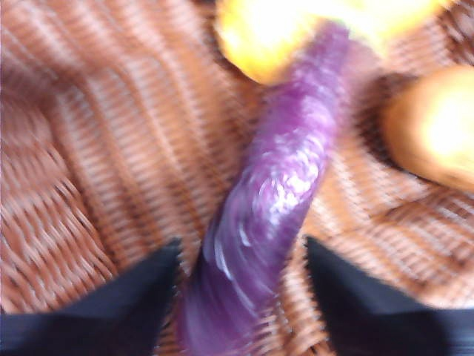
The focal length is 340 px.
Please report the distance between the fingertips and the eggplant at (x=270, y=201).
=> 0.033 m
